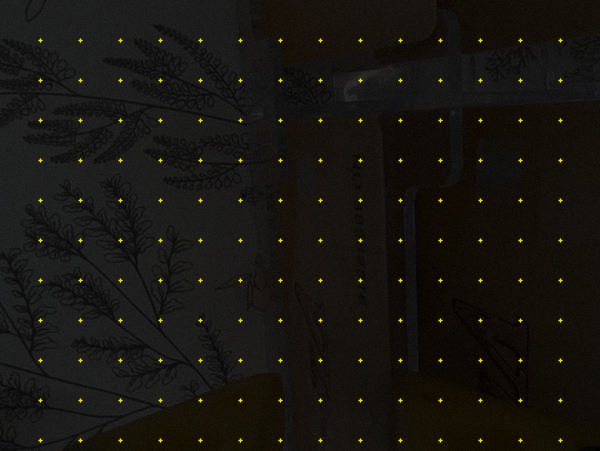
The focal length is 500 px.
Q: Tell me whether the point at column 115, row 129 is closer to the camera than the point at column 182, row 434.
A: no
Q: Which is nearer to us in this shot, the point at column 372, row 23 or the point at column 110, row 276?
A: point at column 372, row 23
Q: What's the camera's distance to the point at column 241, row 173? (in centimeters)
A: 12.4
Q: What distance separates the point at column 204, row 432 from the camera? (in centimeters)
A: 7.4
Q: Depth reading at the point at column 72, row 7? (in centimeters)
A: 11.2
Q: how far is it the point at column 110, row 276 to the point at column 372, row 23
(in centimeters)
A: 8.6
